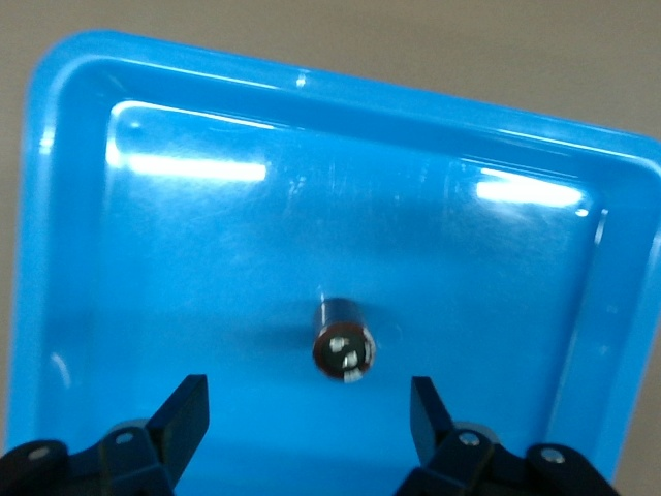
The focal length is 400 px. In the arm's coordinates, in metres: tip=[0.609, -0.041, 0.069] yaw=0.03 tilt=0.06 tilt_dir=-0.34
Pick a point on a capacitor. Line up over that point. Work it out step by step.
Capacitor: pixel (343, 350)
Spot straight below the gripper: (309, 345)
Offset right in the image ≈ 0.017 m
Offset up in the image ≈ 0.012 m
Image right, in the arm's axes = (cos(yaw), sin(yaw)) = (cos(0.03), sin(0.03)) = (1.000, 0.030)
Image up, in the arm's axes = (-sin(yaw), cos(yaw)) = (-0.030, 1.000)
Move = offset right × image right + offset up × image up = 0.017 × (1.000, 0.030) + 0.012 × (-0.030, 1.000) = (0.017, 0.013) m
Goal = tip + move = (0.609, -0.041) + (0.017, 0.013) = (0.626, -0.028) m
Length of the move = √(0.017² + 0.013²) = 0.021 m
Lined up to begin with (within 0.02 m)? 0.021 ≥ 0.02, so no
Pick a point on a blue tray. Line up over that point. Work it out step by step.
Blue tray: pixel (210, 191)
Spot straight below the gripper: (309, 345)
Offset right in the image ≈ -0.051 m
Offset up in the image ≈ 0.090 m
Image right, in the arm's axes = (cos(yaw), sin(yaw)) = (cos(0.03), sin(0.03)) = (1.000, 0.030)
Image up, in the arm's axes = (-sin(yaw), cos(yaw)) = (-0.030, 1.000)
Move = offset right × image right + offset up × image up = -0.051 × (1.000, 0.030) + 0.090 × (-0.030, 1.000) = (-0.054, 0.088) m
Goal = tip + move = (0.609, -0.041) + (-0.054, 0.088) = (0.555, 0.047) m
Length of the move = √((-0.054)² + 0.088²) = 0.103 m
Lined up to begin with (within 0.02 m)? 0.103 ≥ 0.02, so no
